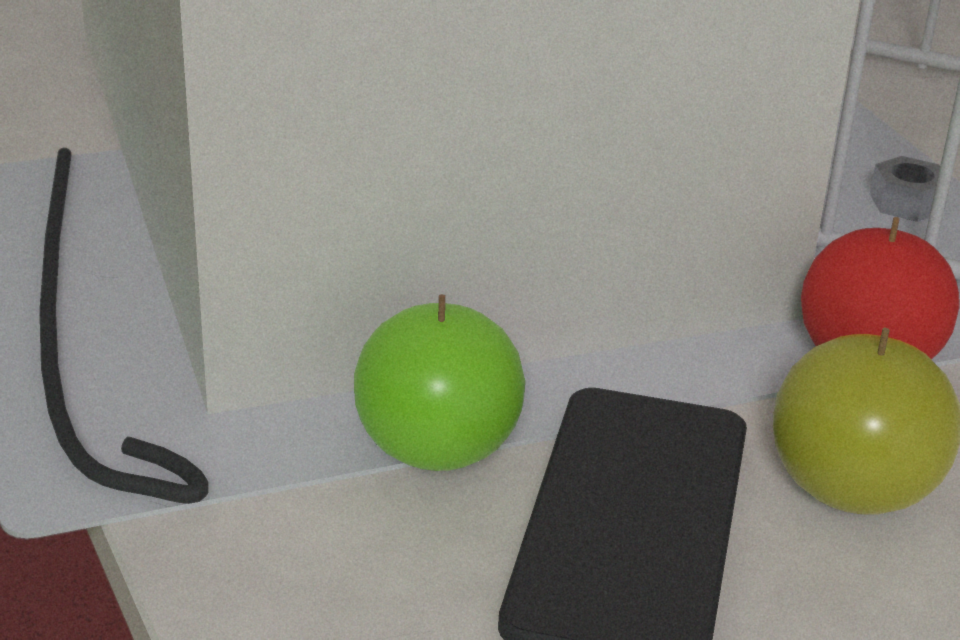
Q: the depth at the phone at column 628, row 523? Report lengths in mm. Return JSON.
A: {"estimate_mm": 560}
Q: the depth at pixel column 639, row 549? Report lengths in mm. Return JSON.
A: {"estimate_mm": 549}
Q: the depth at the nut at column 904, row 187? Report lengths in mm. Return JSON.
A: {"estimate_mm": 765}
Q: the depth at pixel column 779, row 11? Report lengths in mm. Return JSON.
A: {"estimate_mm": 605}
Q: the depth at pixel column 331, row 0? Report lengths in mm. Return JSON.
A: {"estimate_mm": 544}
